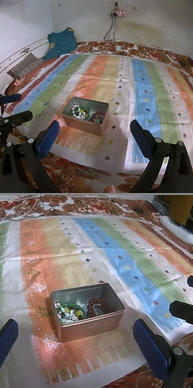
Need to know the nearer one: the floral blanket at (x=96, y=205) or the open copper-coloured metal box at (x=89, y=327).
=> The open copper-coloured metal box is closest.
So how far away from us is the surface at (x=50, y=328) in this picture? Round it.
=> The camera is 29cm from the surface at (x=50, y=328).
Is the surface at (x=8, y=376) farther from the camera than the surface at (x=57, y=338)? Write 1 for yes and 0 for no.
=> 0
What's the depth to the surface at (x=75, y=342)? Round it.
=> Estimated at 29cm.
How do the surface at (x=24, y=213) and the surface at (x=121, y=203) compare, which is closer to the camera?
=> The surface at (x=24, y=213) is the nearer one.
